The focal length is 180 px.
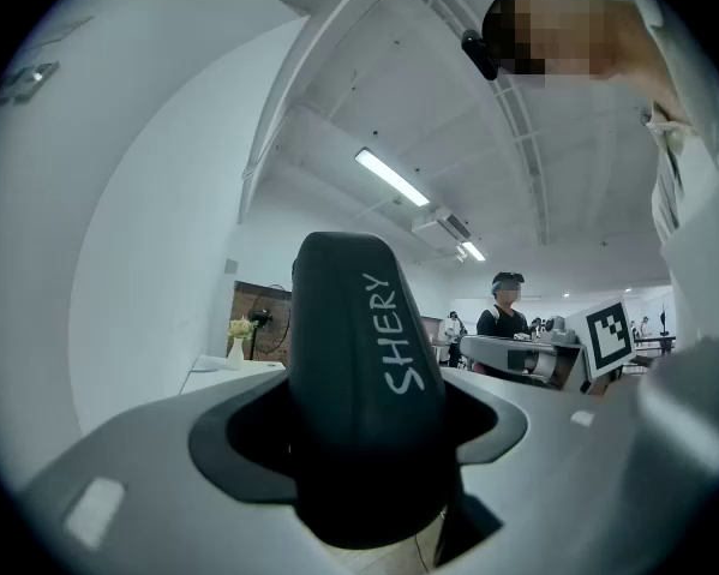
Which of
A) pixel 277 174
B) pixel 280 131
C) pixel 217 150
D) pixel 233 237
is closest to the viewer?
pixel 217 150

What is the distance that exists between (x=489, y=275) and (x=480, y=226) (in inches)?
73.81

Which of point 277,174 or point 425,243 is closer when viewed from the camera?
point 277,174

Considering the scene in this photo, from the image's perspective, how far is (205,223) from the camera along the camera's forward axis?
61.9 cm

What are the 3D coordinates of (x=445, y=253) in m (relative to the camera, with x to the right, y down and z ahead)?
(2.210, -0.862, 4.347)

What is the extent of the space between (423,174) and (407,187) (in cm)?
61.2

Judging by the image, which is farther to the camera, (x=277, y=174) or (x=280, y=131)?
(x=277, y=174)

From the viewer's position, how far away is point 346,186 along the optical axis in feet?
8.734

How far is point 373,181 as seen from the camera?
2503mm

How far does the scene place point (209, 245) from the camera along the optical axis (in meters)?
0.816

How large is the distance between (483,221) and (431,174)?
163.6 centimetres

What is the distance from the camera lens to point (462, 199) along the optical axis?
2609mm

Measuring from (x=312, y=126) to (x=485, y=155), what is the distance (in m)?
2.102

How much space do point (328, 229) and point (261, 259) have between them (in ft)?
3.939

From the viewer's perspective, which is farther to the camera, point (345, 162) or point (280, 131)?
point (345, 162)

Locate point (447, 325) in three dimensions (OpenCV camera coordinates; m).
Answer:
(2.744, 1.208, 5.304)

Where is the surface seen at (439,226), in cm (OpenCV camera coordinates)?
(126.6, -96.6, 264.2)

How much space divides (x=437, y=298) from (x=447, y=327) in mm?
1054

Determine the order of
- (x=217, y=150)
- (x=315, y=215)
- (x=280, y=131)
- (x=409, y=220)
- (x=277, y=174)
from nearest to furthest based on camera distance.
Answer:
(x=217, y=150), (x=280, y=131), (x=277, y=174), (x=315, y=215), (x=409, y=220)

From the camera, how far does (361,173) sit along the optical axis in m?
2.359

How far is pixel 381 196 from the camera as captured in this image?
2.813 metres

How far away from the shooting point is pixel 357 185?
261.8 cm

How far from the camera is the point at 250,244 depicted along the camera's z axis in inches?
86.33
